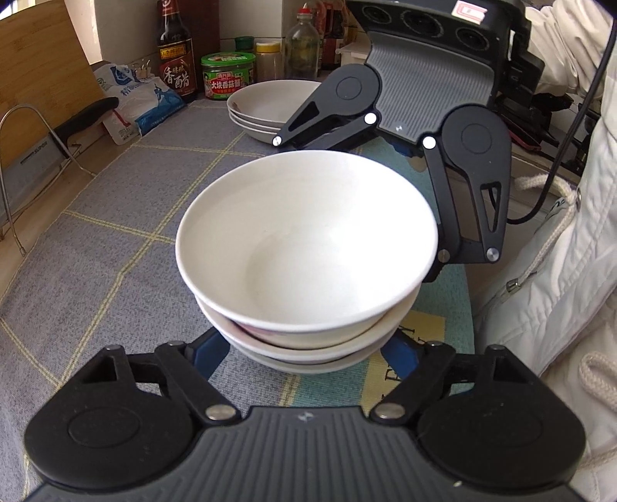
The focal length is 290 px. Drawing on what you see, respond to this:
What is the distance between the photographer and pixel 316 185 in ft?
0.523

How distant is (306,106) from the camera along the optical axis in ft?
0.595

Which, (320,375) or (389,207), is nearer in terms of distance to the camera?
(389,207)

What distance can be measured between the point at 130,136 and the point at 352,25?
28.99 inches

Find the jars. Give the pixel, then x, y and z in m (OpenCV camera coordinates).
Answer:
[228, 75], at (-0.133, -0.323, 0.424)

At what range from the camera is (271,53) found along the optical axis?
0.463 metres

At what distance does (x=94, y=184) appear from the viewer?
0.288 meters

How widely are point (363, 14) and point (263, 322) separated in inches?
6.64

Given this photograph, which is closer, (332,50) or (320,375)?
(320,375)

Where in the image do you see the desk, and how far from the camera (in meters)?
[116,216], 0.252 meters

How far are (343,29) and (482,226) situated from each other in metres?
0.733

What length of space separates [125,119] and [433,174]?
0.448 meters

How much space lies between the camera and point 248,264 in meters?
0.152

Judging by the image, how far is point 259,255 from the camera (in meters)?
0.157

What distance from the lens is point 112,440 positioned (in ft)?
0.142

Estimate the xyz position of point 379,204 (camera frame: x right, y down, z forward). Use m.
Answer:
(0.040, -0.029, 0.148)

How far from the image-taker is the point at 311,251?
0.539 feet

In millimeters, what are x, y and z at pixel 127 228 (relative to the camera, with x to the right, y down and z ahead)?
(-172, -29, 241)
